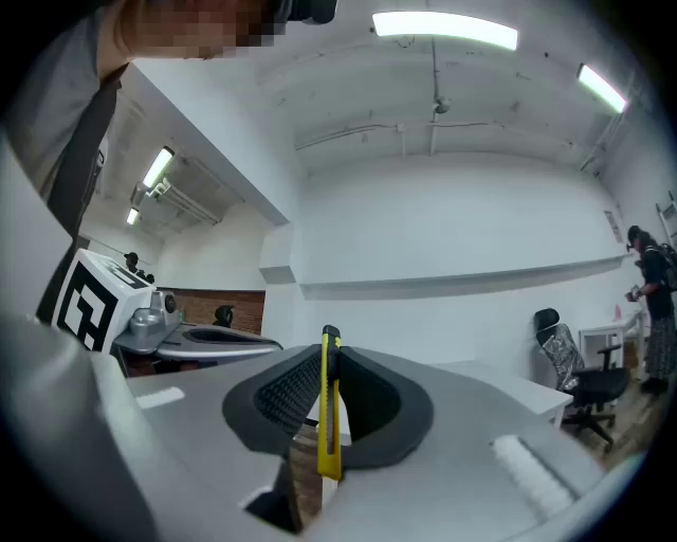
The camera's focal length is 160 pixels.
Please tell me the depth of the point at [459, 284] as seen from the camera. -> Depth: 126.9 centimeters.
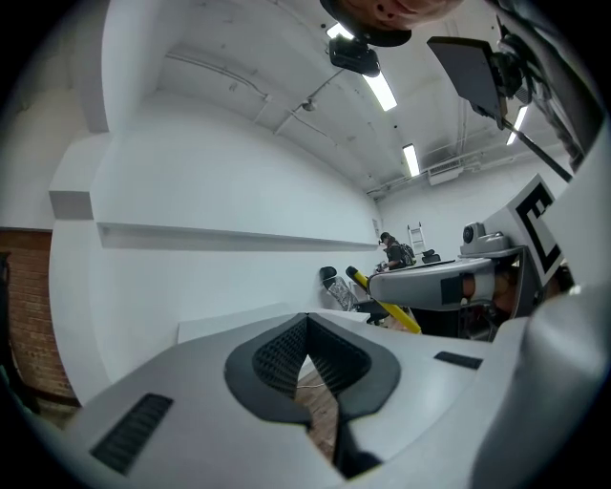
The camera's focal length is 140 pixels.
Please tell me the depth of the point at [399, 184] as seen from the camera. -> Depth: 357.4 centimeters.
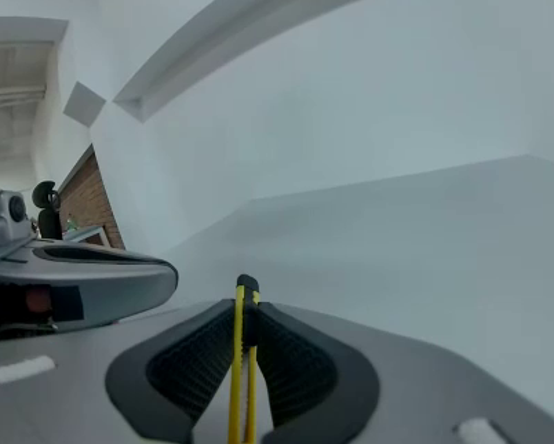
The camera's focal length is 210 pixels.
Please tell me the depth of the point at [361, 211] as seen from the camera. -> Depth: 43.4 centimeters.
